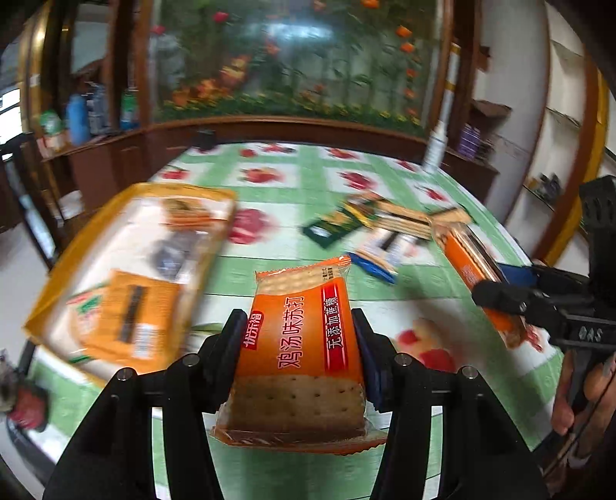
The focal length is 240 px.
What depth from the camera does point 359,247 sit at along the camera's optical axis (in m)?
0.29

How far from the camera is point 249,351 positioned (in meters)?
0.10

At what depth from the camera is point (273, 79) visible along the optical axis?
106.1cm

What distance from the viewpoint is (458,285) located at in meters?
0.27

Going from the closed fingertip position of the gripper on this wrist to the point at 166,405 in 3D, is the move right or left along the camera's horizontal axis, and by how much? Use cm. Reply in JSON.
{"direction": "left", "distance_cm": 3.8}

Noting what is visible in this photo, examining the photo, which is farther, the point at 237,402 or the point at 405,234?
the point at 405,234

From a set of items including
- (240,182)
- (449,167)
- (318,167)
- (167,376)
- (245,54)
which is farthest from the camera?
(449,167)

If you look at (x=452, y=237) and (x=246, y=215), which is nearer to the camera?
(x=452, y=237)

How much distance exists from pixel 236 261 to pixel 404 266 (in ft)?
0.69

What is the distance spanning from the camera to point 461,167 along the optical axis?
1.20 metres

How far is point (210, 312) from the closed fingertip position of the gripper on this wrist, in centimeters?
11.9

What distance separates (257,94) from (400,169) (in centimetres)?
98.1

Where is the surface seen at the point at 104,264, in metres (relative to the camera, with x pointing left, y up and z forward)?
(0.249, -0.015, 0.235)

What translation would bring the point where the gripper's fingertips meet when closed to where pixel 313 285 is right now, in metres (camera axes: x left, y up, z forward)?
(-0.010, 0.016, 0.003)

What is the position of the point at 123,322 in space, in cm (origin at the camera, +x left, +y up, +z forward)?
(14.3, -5.9, 15.3)

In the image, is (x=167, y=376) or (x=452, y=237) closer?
(x=167, y=376)

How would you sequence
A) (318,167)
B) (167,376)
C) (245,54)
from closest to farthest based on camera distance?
(167,376) → (318,167) → (245,54)

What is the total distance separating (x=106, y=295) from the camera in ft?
0.53

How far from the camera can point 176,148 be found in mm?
1189

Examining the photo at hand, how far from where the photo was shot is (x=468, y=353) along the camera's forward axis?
18.8 cm

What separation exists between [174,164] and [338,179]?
0.39 m

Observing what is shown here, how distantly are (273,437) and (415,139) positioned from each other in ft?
5.22

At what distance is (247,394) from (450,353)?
0.22 m

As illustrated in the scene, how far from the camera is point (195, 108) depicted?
1.09m

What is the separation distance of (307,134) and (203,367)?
1.35 meters

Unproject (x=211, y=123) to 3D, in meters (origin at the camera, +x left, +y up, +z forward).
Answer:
(0.472, 0.721, 1.129)

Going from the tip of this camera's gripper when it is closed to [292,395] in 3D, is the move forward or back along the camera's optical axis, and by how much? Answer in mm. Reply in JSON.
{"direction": "back", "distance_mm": 53}
